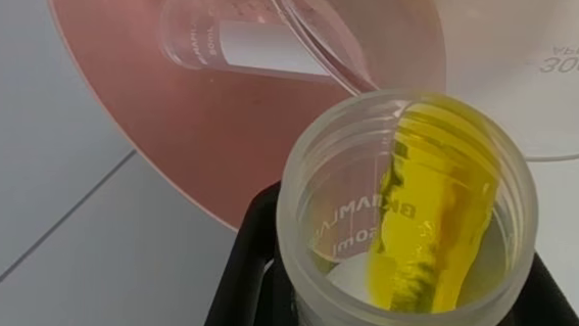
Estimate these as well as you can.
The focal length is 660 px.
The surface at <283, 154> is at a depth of 29.0 centimeters.
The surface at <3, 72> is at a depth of 32.4 centimeters.
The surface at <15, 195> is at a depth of 37.1 centimeters.
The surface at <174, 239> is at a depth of 56.2 centimeters.
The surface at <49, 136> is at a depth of 37.3 centimeters.
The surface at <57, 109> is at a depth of 36.7 centimeters.
